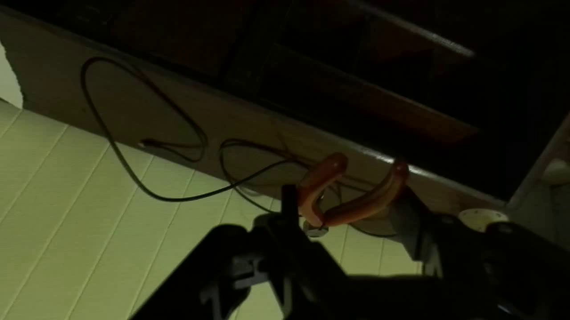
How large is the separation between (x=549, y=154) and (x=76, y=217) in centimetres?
69.2

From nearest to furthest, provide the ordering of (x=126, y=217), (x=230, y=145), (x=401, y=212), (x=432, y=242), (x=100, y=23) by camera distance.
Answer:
(x=432, y=242)
(x=401, y=212)
(x=100, y=23)
(x=230, y=145)
(x=126, y=217)

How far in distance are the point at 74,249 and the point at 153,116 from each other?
0.864 ft

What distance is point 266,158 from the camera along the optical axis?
49.0 centimetres

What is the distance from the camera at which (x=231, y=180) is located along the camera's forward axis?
608 mm

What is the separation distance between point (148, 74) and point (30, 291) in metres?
0.391

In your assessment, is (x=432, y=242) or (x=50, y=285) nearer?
(x=432, y=242)

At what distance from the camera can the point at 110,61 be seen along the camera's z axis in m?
0.388

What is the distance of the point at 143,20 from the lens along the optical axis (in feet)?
1.359

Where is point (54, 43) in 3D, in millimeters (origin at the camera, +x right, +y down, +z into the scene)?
(-275, -141, 389)

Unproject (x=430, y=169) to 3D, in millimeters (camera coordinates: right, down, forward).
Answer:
(179, 10, 406)

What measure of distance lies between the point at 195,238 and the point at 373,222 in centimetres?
32.3

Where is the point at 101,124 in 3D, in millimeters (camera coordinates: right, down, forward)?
(-305, -62, 540)

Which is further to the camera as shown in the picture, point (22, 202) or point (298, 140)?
point (22, 202)

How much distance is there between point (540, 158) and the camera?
1.282 feet

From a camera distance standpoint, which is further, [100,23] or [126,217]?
[126,217]

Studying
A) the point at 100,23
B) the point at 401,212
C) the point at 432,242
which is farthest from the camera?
the point at 100,23

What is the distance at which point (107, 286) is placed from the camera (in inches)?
20.66

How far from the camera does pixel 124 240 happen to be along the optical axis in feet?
1.817

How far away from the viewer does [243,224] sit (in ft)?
2.014

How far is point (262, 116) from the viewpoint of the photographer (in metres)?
0.392

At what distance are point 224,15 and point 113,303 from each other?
0.472 metres

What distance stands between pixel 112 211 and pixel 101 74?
0.841 ft
